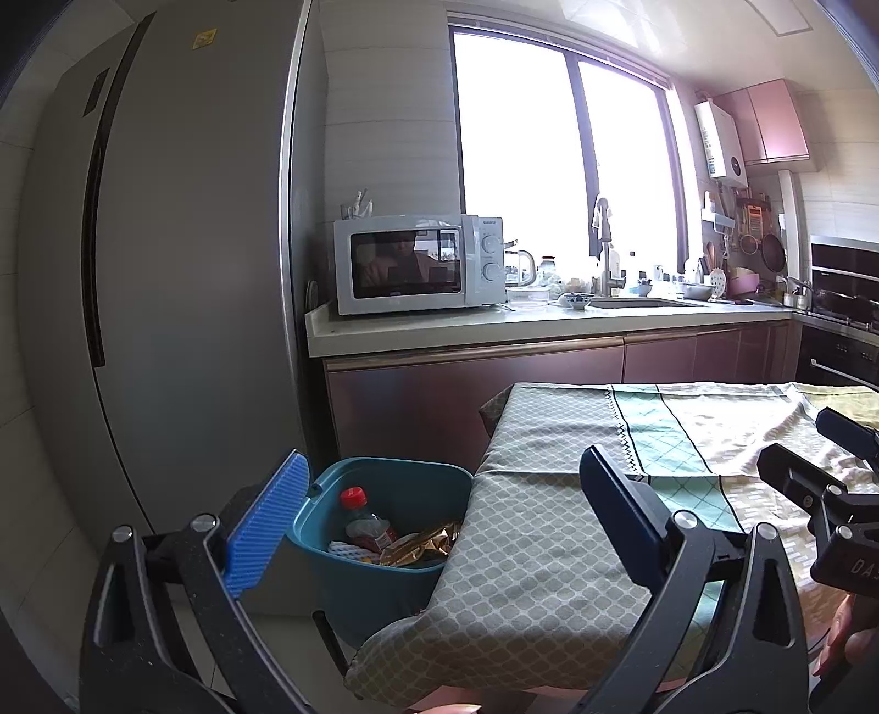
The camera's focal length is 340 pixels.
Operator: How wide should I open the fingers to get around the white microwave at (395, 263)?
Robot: 24.2cm.
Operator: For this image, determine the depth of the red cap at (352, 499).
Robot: 38.6cm.
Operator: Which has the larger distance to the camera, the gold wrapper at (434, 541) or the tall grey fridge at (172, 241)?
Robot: The tall grey fridge.
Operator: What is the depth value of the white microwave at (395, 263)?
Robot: 82.6cm.
